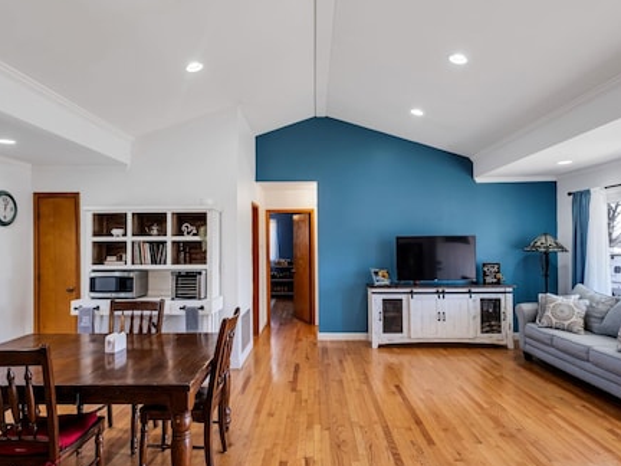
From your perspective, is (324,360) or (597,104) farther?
(324,360)

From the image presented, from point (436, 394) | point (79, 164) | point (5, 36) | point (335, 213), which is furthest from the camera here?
point (335, 213)

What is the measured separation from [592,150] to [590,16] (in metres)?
2.05

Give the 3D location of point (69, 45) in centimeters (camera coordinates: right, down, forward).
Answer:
(-159, -124, 292)

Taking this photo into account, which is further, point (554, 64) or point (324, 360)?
point (324, 360)

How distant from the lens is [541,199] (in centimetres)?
639

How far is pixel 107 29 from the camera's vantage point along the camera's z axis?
2.89 metres

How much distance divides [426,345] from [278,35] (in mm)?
4374

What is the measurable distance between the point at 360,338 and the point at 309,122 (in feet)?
10.5

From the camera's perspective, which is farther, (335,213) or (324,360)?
(335,213)

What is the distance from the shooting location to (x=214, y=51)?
3.68 meters

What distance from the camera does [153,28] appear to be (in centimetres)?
305

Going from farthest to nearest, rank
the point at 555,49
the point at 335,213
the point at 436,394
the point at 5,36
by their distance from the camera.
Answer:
1. the point at 335,213
2. the point at 436,394
3. the point at 555,49
4. the point at 5,36

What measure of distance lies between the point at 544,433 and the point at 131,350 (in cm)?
299

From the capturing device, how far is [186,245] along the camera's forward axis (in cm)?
490

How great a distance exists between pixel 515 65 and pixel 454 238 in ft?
9.52

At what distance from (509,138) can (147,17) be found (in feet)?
13.5

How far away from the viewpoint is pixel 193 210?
4689 mm

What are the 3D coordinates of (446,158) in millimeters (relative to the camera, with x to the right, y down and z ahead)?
(1934, -1055, 6467)

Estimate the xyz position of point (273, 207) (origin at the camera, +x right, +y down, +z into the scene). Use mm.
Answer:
(-639, -430, 7672)

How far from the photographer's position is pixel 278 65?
4.39 m

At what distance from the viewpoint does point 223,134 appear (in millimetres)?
5127

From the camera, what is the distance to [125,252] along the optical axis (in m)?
4.86
